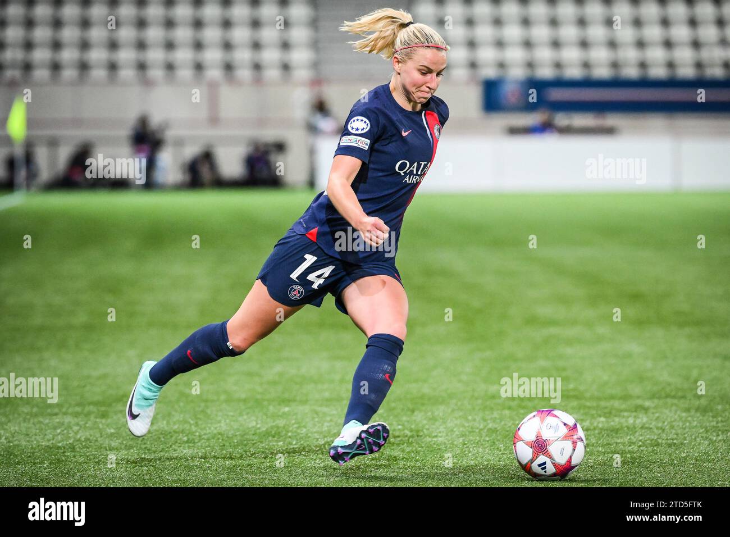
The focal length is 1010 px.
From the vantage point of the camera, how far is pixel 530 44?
1278 inches

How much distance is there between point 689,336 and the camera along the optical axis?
8.75m

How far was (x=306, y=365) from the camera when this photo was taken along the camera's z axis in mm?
7781

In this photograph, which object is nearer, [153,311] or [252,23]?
[153,311]

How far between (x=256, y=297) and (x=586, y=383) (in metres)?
3.06

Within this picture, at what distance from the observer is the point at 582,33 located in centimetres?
3275

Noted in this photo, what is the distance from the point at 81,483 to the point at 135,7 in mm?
29700

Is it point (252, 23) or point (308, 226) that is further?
point (252, 23)

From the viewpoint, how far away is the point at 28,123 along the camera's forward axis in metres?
28.4

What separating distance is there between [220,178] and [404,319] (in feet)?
77.7

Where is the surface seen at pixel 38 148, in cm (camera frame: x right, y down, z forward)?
(-891, -329, 2764)

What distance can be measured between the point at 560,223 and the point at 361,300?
1221 centimetres

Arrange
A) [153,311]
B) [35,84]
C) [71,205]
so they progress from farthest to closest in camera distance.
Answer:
[35,84], [71,205], [153,311]

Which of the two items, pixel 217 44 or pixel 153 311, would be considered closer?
pixel 153 311

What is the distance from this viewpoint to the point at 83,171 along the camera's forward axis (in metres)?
26.7

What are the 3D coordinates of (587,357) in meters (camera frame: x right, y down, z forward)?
(1.75, 0.70, 7.98)

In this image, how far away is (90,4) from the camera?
3188 centimetres

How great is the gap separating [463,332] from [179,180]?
20113 mm

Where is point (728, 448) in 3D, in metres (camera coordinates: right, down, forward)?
(1.88, 0.93, 5.23)

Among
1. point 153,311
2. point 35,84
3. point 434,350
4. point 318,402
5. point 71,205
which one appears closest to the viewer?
point 318,402

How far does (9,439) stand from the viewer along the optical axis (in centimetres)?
561

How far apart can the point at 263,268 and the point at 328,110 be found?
2133 centimetres

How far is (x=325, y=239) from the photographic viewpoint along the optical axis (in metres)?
4.82
